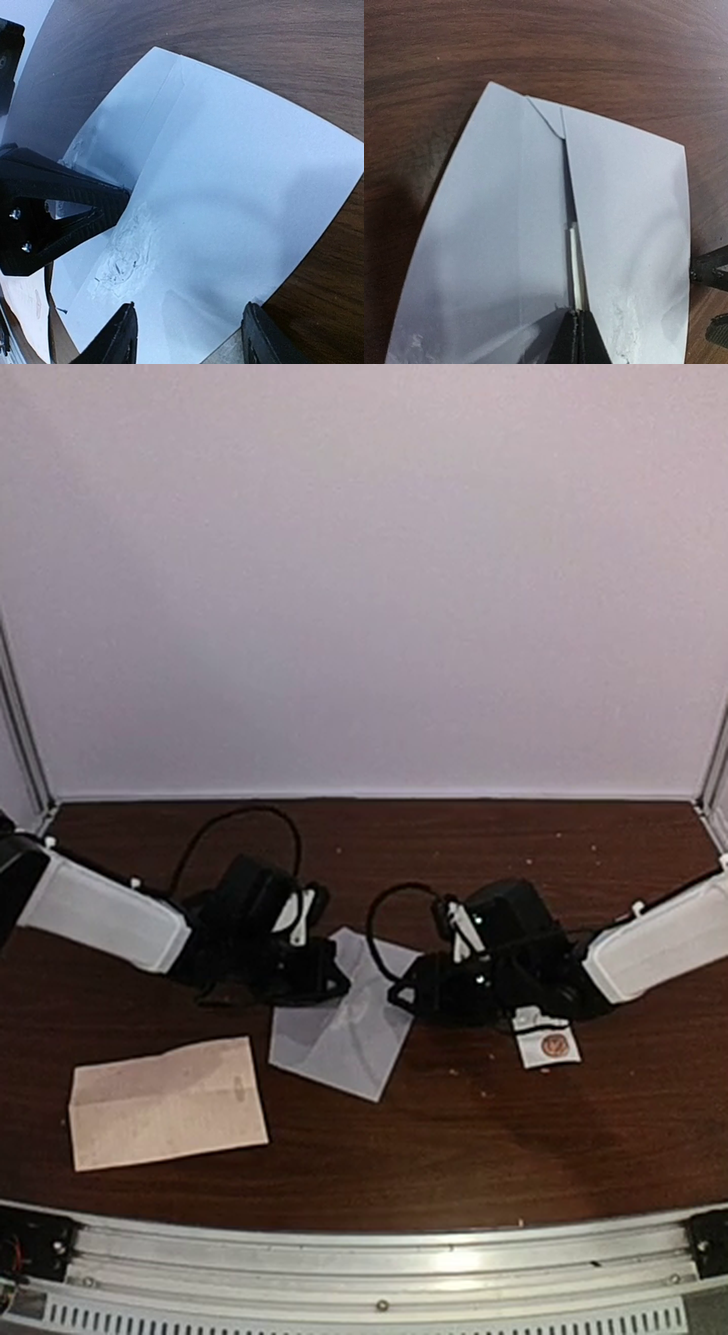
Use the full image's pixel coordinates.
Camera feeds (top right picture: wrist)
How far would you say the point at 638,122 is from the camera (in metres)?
0.129

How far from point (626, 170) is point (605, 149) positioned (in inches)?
0.60

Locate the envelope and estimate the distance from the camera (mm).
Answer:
(631, 220), 112 mm

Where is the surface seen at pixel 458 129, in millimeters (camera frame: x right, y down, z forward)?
(-31, -19, 86)

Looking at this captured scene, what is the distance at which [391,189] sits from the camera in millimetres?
73

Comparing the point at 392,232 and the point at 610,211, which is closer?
the point at 392,232

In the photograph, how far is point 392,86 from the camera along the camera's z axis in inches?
3.01

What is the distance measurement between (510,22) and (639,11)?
0.365 ft

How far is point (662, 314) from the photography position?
113mm

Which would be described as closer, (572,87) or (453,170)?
(453,170)

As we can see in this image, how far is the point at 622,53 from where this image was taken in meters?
0.132

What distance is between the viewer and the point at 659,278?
0.115m

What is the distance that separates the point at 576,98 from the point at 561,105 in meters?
0.011

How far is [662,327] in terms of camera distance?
11.2 centimetres

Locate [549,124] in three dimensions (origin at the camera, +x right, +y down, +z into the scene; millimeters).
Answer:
(1, -23, 100)

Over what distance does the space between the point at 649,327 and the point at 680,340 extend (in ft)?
0.125

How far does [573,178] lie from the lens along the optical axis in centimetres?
10.0

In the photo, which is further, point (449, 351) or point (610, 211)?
point (610, 211)
